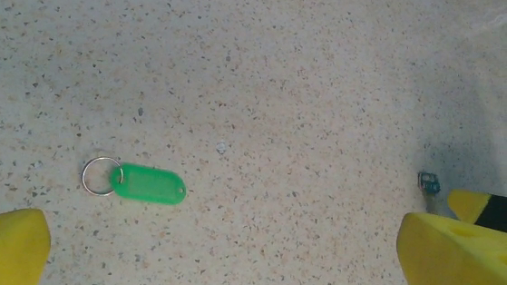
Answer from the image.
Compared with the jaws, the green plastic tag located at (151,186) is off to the left.
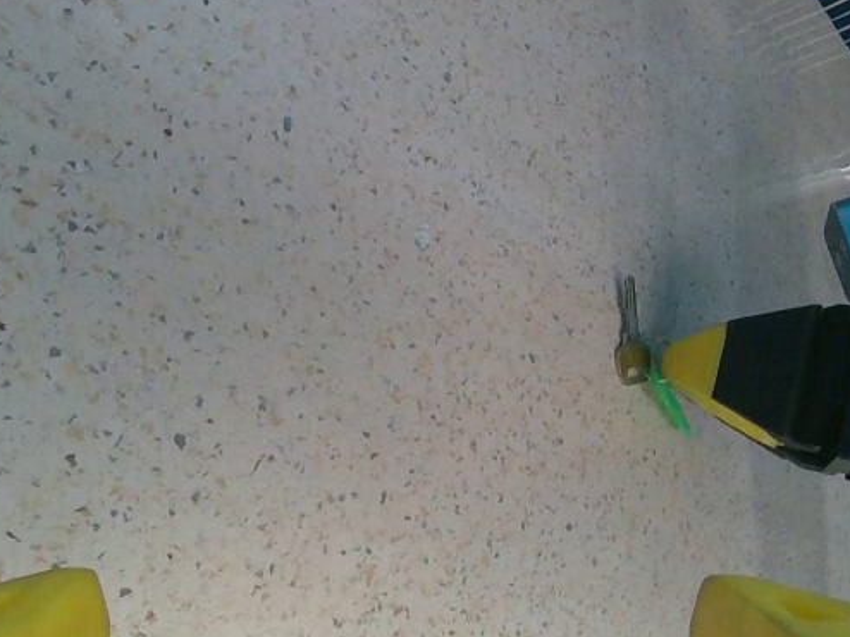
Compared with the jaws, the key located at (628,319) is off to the right.
